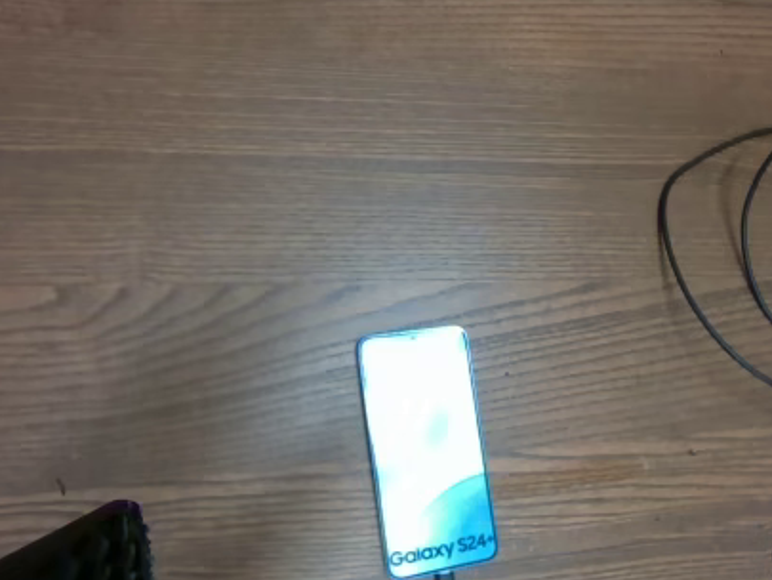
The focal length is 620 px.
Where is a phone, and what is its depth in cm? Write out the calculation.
Position in the image: (416, 369)
Edges: (409, 330), (443, 569)
Size in the image = sqrt((443 - 409)**2 + (569 - 330)**2) = 241 px
Physical size ~ 15.8 cm
Distance = focal length * physical size / size in the image = 620 * 15.8 / 241 = 40.6 cm
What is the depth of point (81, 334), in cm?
37.7
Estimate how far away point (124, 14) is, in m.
0.415
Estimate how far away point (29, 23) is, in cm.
39.9
